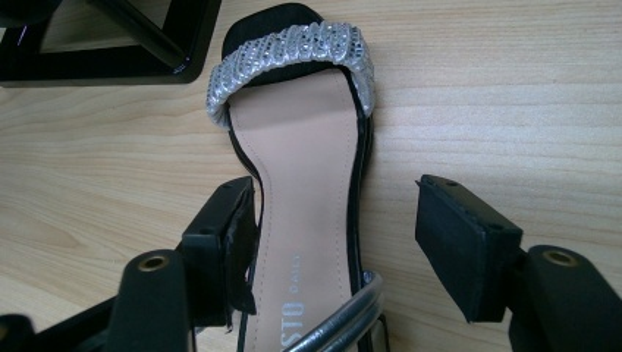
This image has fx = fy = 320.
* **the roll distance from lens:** Can't see any roll.
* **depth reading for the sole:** 0.147 meters.
